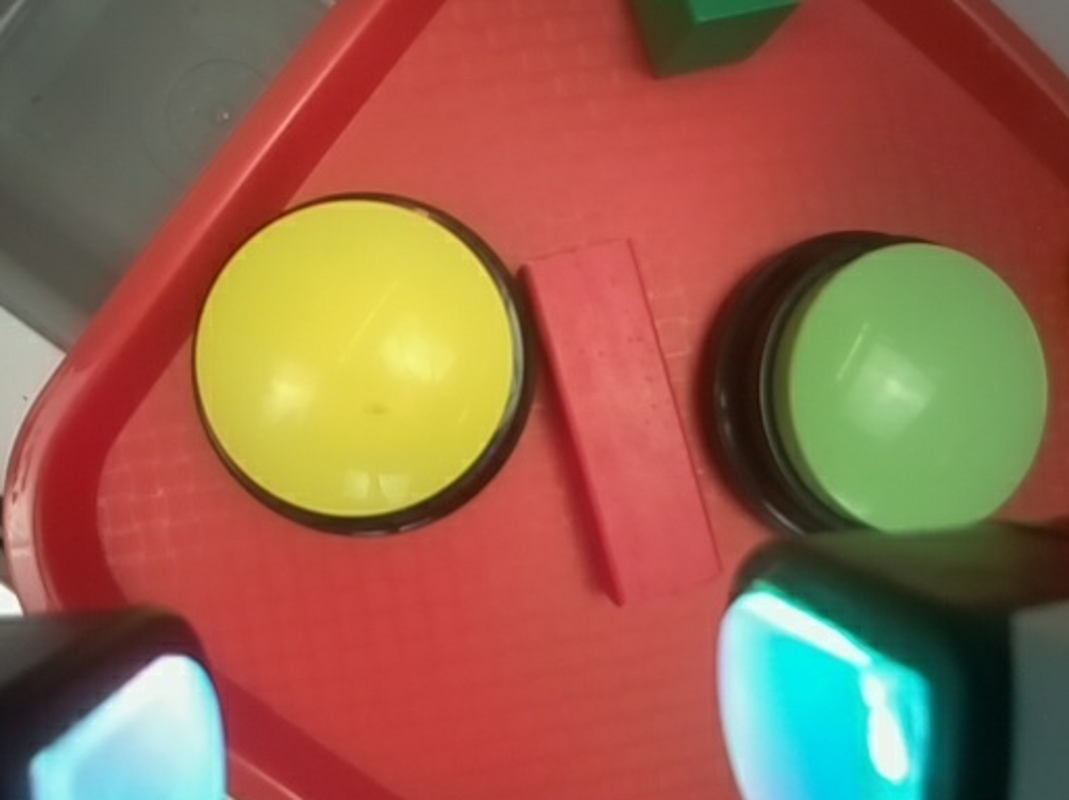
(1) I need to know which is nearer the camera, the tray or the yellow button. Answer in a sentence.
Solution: The nearer one is the yellow button.
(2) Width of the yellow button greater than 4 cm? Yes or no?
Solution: yes
